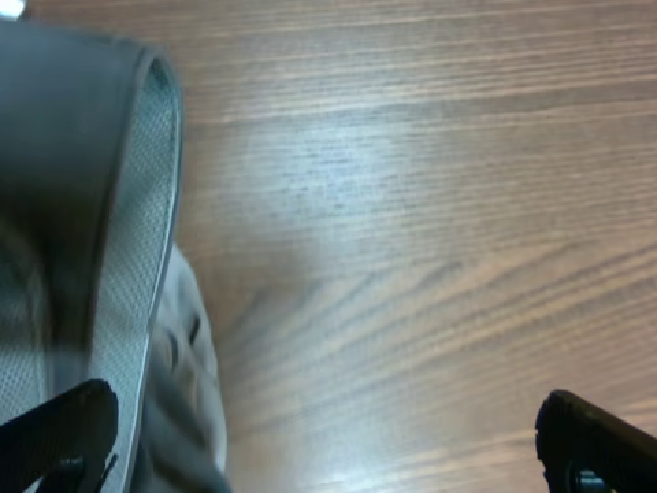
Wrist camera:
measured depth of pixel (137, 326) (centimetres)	18.2
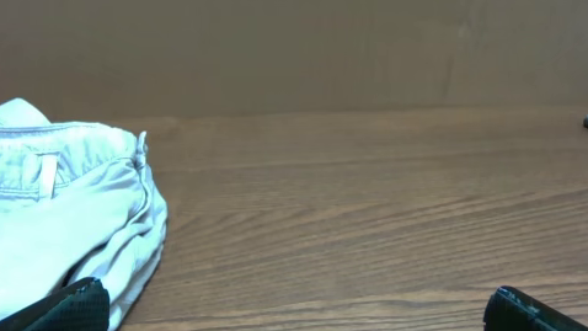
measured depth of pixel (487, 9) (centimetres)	58.7
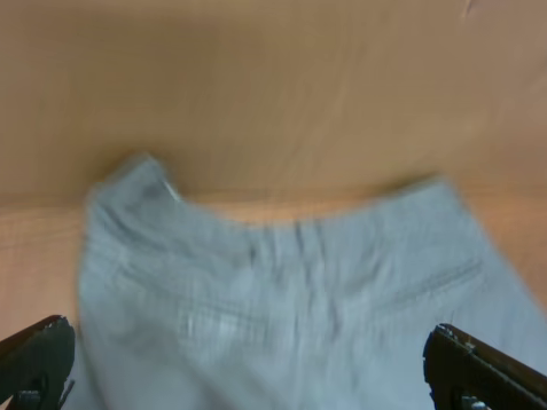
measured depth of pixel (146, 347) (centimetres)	29.7
